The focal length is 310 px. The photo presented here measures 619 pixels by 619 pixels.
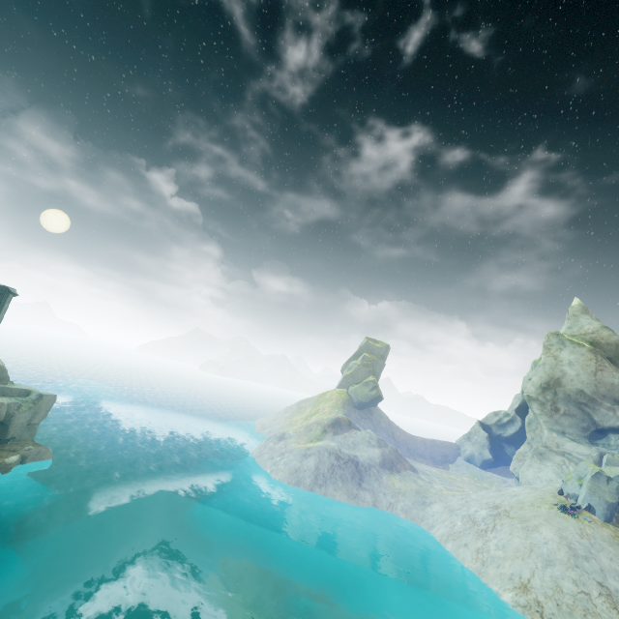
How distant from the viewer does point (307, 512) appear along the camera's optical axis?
112ft

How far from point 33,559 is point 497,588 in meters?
37.0

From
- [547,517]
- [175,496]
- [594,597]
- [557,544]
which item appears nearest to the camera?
[594,597]

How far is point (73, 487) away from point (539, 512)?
5704 cm

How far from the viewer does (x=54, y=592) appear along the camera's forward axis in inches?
898

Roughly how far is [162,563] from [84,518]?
9.83m

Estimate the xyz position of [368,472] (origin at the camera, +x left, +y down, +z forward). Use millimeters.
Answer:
(-7964, 21819, 41438)

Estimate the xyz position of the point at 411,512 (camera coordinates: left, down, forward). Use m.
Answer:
(-11.89, 23.61, 36.06)

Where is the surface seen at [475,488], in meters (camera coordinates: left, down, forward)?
(-25.26, 27.32, 47.12)

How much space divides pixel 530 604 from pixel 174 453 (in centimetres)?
5920

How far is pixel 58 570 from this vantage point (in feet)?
88.5

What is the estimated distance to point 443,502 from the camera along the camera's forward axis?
119 feet

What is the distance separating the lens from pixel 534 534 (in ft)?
88.9

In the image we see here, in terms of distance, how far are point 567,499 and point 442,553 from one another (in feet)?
43.3

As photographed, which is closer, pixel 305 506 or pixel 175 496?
pixel 305 506

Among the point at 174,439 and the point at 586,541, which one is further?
the point at 174,439

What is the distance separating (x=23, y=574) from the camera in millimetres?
21250

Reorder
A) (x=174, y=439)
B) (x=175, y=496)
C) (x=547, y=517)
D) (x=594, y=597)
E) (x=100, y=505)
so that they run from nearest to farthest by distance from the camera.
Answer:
(x=594, y=597) → (x=547, y=517) → (x=100, y=505) → (x=175, y=496) → (x=174, y=439)

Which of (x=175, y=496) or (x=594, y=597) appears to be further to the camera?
(x=175, y=496)

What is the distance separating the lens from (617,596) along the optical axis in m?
22.4

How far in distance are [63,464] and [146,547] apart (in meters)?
26.5

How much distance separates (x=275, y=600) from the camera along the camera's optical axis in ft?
81.9

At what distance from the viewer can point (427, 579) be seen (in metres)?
27.9
